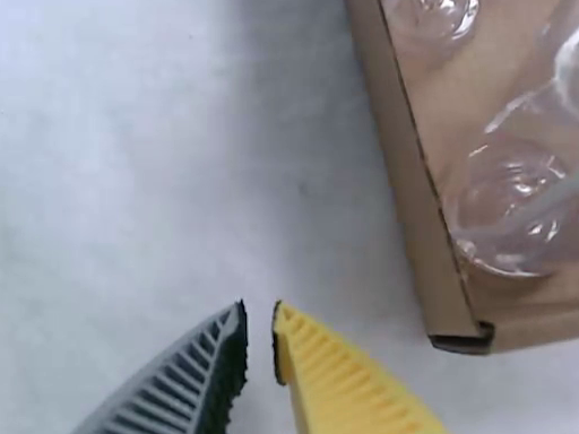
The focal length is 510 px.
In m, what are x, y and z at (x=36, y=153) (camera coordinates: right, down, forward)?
(-0.086, -0.022, 0.173)

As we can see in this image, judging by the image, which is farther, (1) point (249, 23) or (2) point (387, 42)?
(1) point (249, 23)

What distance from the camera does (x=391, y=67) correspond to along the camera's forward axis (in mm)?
134

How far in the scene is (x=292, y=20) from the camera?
0.598ft

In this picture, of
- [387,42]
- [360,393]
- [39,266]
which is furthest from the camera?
[39,266]

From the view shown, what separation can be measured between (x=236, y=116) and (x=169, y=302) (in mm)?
66

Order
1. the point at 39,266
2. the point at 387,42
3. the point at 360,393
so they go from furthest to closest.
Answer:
the point at 39,266 → the point at 387,42 → the point at 360,393

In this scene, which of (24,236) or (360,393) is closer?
(360,393)

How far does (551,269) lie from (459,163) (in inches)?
1.68

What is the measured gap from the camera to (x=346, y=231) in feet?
0.54

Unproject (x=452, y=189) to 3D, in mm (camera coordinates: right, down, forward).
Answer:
(52, -9, 165)

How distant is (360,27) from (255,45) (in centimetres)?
3.8

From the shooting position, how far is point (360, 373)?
0.349 feet

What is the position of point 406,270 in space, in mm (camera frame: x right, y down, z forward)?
(37, 17, 162)

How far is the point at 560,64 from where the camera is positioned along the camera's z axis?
6.75 inches

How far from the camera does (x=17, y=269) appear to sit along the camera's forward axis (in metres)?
0.16

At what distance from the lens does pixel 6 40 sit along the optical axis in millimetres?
183

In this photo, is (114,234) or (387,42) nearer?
(387,42)

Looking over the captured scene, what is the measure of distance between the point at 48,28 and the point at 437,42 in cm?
13.7

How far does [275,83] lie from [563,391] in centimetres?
13.3

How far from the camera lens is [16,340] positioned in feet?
0.52

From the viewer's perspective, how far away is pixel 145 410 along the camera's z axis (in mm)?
95

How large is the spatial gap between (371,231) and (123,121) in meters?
0.09
